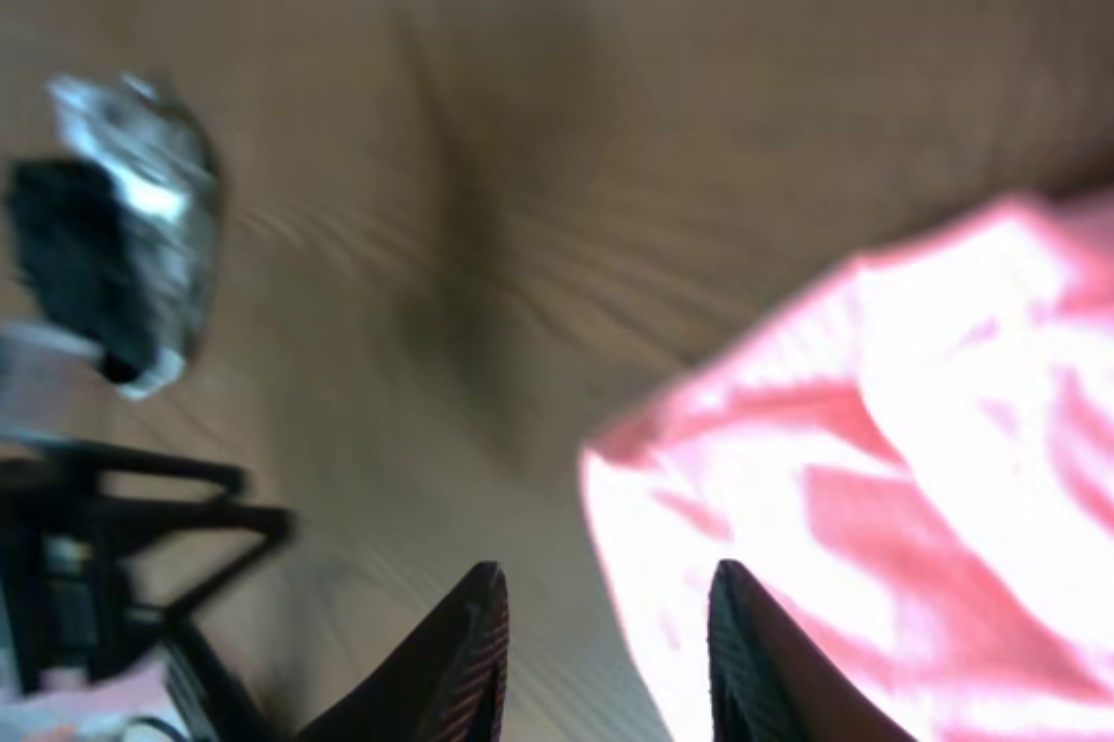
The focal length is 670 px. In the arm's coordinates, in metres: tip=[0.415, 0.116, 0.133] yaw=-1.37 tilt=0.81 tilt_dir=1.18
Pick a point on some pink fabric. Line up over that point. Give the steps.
Pink fabric: at (970, 452)
Where the gripper would land: (925, 479)
Gap right in the image: about 0.013 m
Gap up in the image: about 0.010 m
Image right, in the arm's axes = (cos(yaw), sin(yaw)) = (cos(-1.37), sin(-1.37)) = (0.199, -0.980)
Image up, in the arm's axes = (-sin(yaw), cos(yaw)) = (0.980, 0.199)
Move = gap right * image right + gap up * image up = 0.013 * (0.199, -0.980) + 0.010 * (0.980, 0.199) = (0.012, -0.011) m
New position = tip + move = (0.415, 0.116) + (0.012, -0.011) = (0.427, 0.105) m
Length of the move = sqrt(0.012^2 + (-0.011)^2) = 0.016 m
Already lined up (within 0.02 m)? 0.016 < 0.02, so yes
